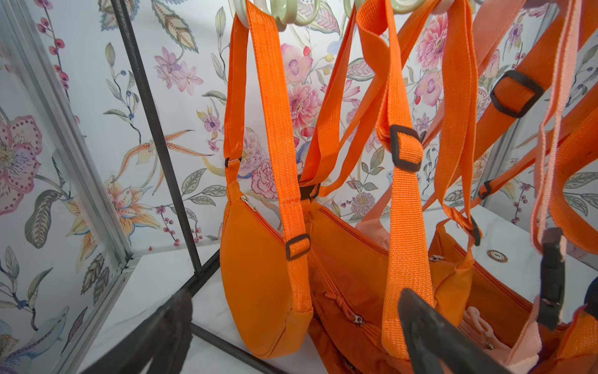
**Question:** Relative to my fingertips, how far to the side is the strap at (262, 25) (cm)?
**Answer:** Maybe 3.0 cm left.

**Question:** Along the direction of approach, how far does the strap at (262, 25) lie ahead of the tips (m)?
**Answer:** It's 0.163 m.

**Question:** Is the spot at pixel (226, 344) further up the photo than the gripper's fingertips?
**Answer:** No.

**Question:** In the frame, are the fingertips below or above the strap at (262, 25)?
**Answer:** The fingertips appear below the strap at (262, 25) in the frame.

